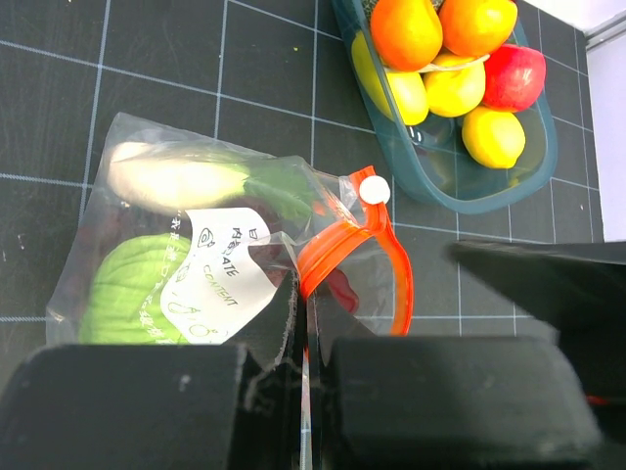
From where the camera sits, does pixel 95,120 lie nearer than pixel 545,259? Reply YES or NO.
NO
From this vantage point, how far off is pixel 352,39, in mm?
About 405 millimeters from the camera.
depth of pixel 608,339
(in mm)
Around 180 millimeters.
pixel 62,173 further from lens than pixel 592,158
Reply YES or NO.
NO
How far are pixel 352,39 and pixel 95,120 from each other, in mm?
Somewhere around 265 millimeters.
Give me the direct distance from pixel 557,318 to pixel 62,173. (in mm)
Best guess: 360 millimeters.
Depth of pixel 557,318 from the viewer, in mm?
194 millimeters from the camera.
